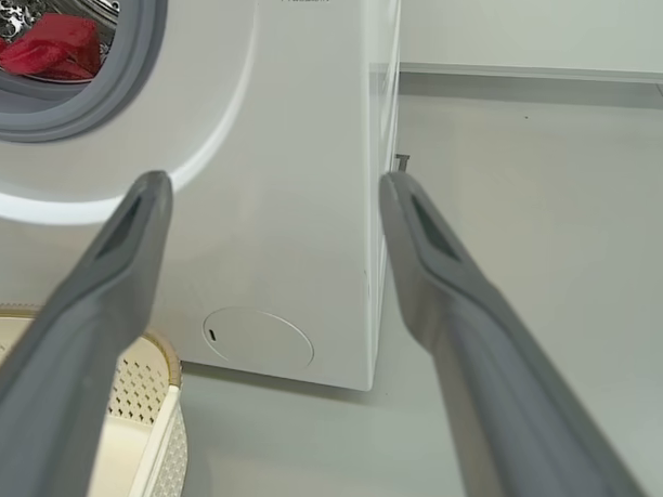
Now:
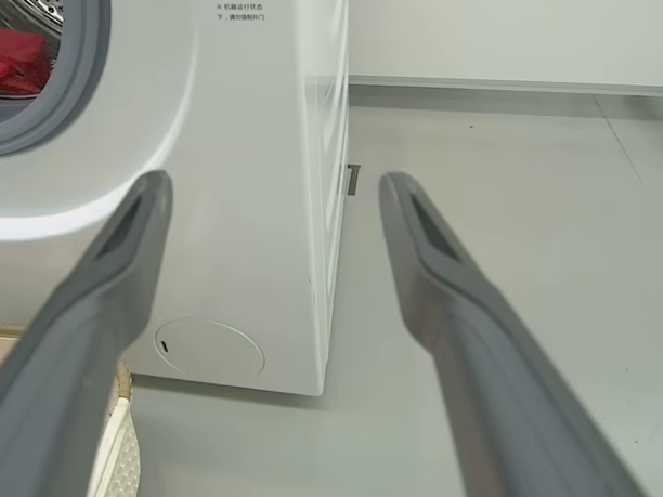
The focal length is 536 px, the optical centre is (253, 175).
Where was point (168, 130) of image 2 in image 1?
[222, 117]
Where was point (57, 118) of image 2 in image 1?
[111, 103]
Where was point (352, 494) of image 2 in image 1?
[400, 492]
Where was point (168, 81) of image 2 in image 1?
[224, 66]
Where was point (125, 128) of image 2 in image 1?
[178, 114]
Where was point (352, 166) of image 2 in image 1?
[400, 156]
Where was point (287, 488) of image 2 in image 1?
[333, 483]
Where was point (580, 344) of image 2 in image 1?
[643, 348]
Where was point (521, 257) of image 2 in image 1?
[580, 254]
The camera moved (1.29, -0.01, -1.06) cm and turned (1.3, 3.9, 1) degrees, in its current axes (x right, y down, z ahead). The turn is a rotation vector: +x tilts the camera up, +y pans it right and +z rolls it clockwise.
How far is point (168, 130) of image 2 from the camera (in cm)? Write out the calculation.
Match in image 1: (222, 117)
Lens distortion: small
Without the rotation = (222, 117) rotated by (-1.3, -3.9, -1) degrees = (184, 130)
Parallax in x = 184 − 168 = 16 px
Pixels from centre = 184 − 253 = -69 px
Depth = (focal length × move right − pixels from centre × move ahead) ÷ parallax = (536 × 1.29 − (-69) × (-1.06)) ÷ 16 = (691.44 − 73.14) ÷ 16 = 618.3 ÷ 16 = 38.6 cm
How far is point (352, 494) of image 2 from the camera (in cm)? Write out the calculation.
Match in image 1: (400, 492)
Lens distortion: small
Without the rotation = (400, 492) rotated by (-1.3, -3.9, -1) degrees = (369, 501)
Parallax in x = 369 − 352 = 17 px
Pixels from centre = 369 − 253 = 116 px
Depth = (focal length × move right − pixels from centre × move ahead) ÷ parallax = (536 × 1.29 − 116 × (-1.06)) ÷ 17 = (691.44 − (-122.96)) ÷ 17 = 814.4 ÷ 17 = 47.9 cm
